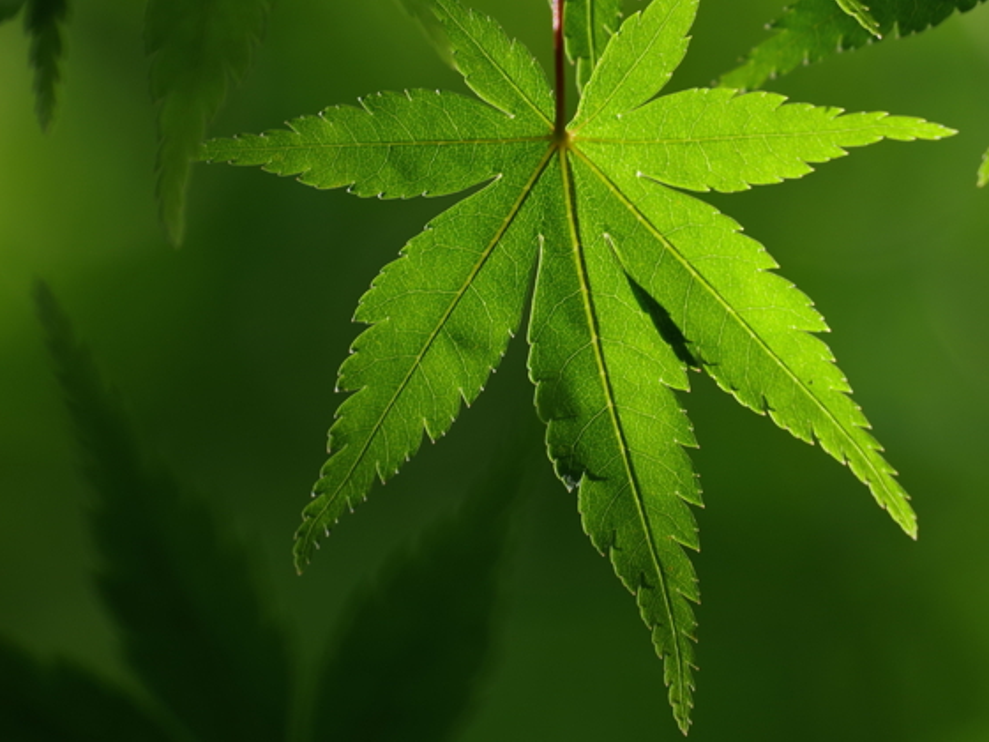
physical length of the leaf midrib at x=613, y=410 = 4.9 cm
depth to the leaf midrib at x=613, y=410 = 11.3 cm
